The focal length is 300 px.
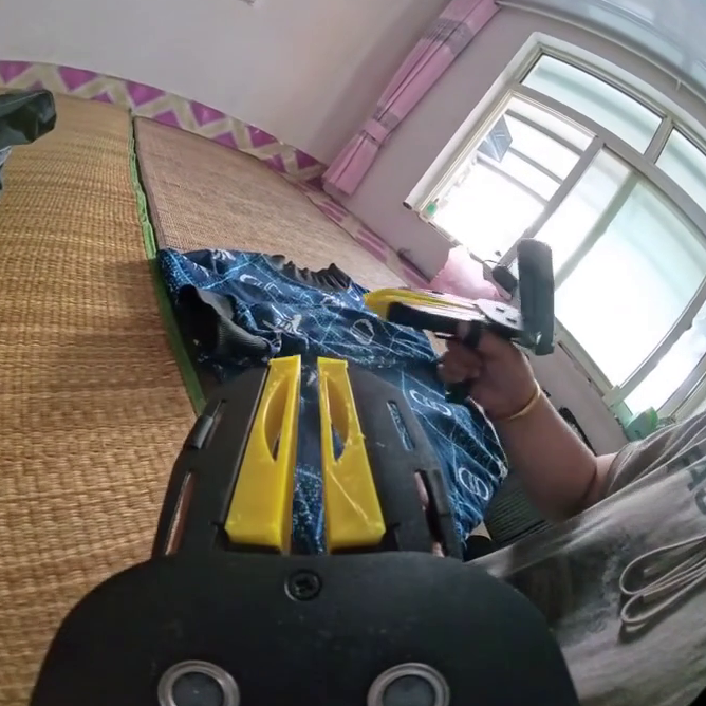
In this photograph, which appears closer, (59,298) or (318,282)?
(59,298)

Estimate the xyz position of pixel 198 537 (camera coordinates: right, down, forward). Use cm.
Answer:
(-3.4, 4.3, 5.5)

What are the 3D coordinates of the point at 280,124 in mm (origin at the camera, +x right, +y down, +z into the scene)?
(-517, -1841, 1941)

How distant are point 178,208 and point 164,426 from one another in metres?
0.59

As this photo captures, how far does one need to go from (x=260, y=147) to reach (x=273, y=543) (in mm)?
2694

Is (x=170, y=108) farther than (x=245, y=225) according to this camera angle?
Yes

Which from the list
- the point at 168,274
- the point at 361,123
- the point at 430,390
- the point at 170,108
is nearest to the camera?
the point at 168,274

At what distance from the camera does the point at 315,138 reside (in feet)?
7.27

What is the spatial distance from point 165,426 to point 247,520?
24.6cm

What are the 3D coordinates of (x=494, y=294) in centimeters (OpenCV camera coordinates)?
(76.2, -31.1, 151.1)

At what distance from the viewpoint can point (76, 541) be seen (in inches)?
4.88

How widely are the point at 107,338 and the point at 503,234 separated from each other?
2.30 m

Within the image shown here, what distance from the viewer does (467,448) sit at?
603 millimetres

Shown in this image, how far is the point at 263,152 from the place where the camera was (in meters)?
2.07

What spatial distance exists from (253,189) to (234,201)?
1.111ft

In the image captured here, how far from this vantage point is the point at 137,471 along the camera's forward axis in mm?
198

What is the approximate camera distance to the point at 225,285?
0.46 m

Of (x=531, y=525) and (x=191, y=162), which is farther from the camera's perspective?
(x=531, y=525)

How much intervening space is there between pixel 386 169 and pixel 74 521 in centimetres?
269.5

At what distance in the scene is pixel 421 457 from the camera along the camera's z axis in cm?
8.2

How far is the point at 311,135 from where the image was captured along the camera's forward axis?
217.1 centimetres

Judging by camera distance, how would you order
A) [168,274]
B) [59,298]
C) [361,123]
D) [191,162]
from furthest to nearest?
[361,123]
[191,162]
[168,274]
[59,298]

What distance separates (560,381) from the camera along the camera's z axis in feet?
5.19
